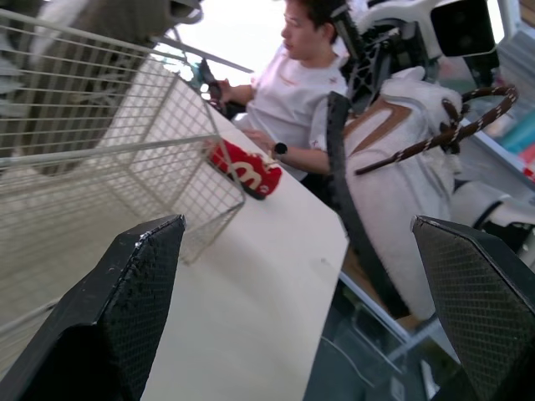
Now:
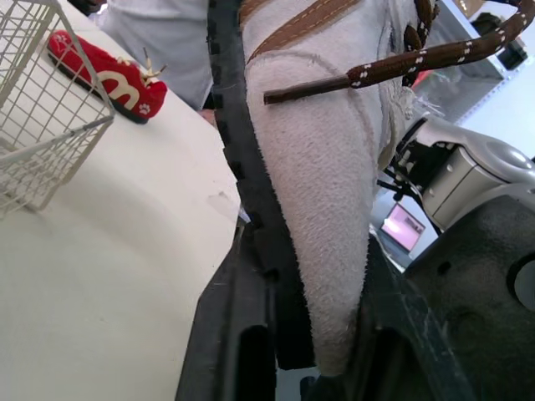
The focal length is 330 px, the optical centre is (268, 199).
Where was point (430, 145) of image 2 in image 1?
[505, 226]
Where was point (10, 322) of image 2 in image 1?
[175, 335]
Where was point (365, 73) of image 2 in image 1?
moved
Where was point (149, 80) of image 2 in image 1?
[269, 166]
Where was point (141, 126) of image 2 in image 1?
[261, 202]
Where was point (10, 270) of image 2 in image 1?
[176, 302]
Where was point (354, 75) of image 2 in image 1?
moved
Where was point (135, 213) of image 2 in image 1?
[253, 271]
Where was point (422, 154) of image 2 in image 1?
[496, 233]
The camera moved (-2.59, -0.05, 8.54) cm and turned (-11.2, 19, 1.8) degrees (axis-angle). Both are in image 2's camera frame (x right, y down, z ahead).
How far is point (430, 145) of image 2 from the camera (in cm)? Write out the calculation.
Match in image 1: (505, 226)
Lens distortion: small
Corrected for the turn = (505, 226) rotated by (11.2, -19, -1.8) degrees = (367, 157)
Disparity in x = 367 - 430 = -63 px
Pixels from centre = 367 - 268 = 99 px
Depth = (focal length × move right - pixels from centre × move ahead) / disparity = (330 × (-2.59) - 99 × 8.54) / (-63) = (-854.7 - 845.46) / (-63) = -1700.16 / (-63) = 27.0 cm
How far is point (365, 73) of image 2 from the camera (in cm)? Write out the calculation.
Match in image 1: it moved, so can't triangulate
Depth ≈ 6.7 cm
